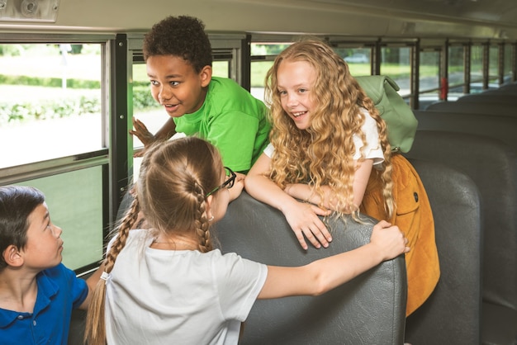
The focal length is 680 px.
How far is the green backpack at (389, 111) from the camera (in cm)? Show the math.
Endpoints: (368, 76), (407, 152)
Physical size ≈ 29.8 cm
Size in the image = √((407 − 368)² + (152 − 76)²) = 85 px
Distance from the camera = focal length × physical size / size in the image = 680 × 29.8 / 85 = 238.4 cm
